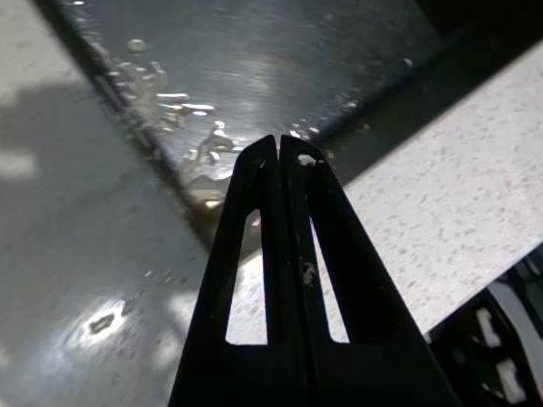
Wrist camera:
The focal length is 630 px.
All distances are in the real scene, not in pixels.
Prompt: How long would a straight line from the point at (95, 146) to the point at (448, 15) be?
Response: about 42.0cm

Prompt: Tell me how far into the scene the point at (89, 29) sits, measured from the camera.
Response: about 58.6cm

Prompt: How far away from the viewer does the point at (448, 15) sit?
Response: about 63.0cm

Prompt: Work out whether the point at (166, 40) or the point at (165, 209) is the more distant one.
Response: the point at (166, 40)

Prompt: Which of the two, the point at (95, 146) or the point at (254, 99), is further from the camera?
Response: the point at (254, 99)

Prompt: Depth estimate for the point at (418, 203), please.
Response: about 38.6cm

